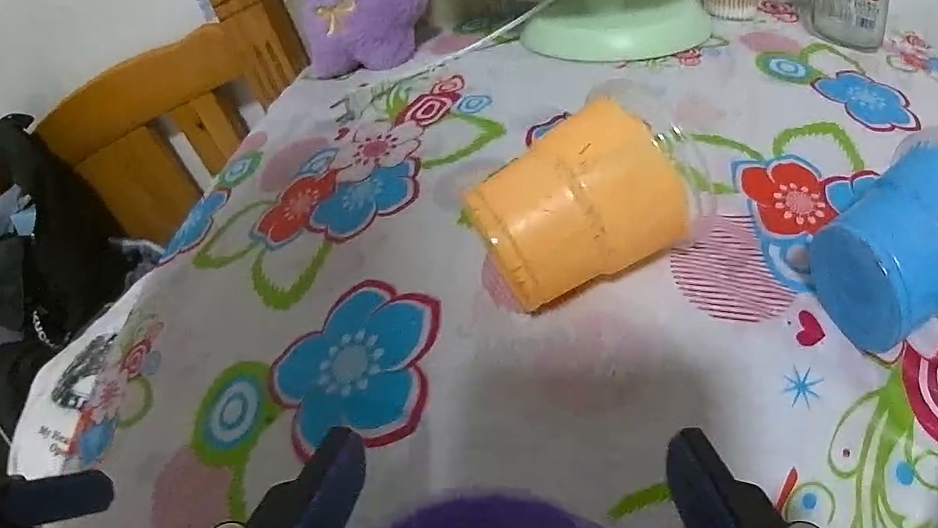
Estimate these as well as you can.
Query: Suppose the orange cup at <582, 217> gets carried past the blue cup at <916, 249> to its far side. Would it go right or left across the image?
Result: Right
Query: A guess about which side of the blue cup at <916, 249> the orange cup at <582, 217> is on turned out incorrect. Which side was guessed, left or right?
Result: Right
